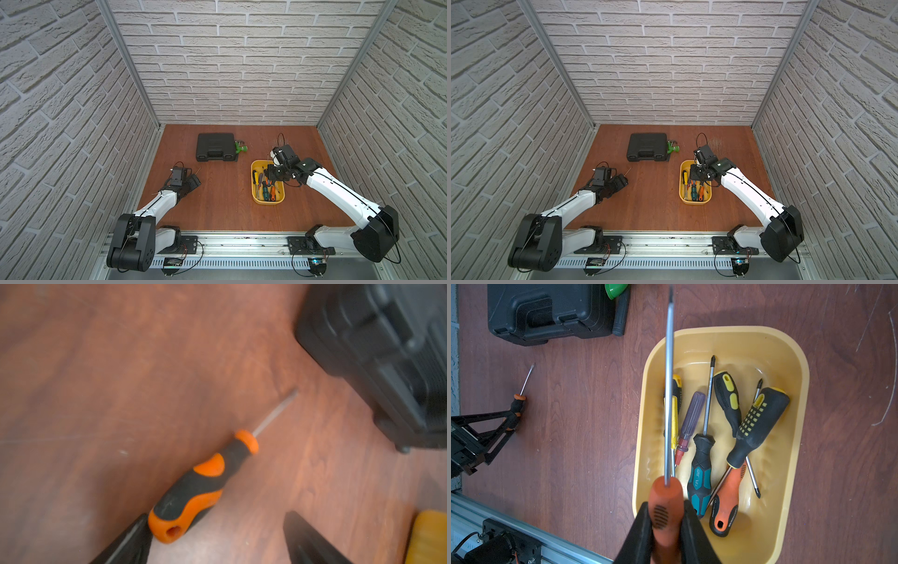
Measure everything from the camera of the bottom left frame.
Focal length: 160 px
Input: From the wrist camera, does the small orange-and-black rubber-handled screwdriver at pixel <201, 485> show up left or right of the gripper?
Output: Left
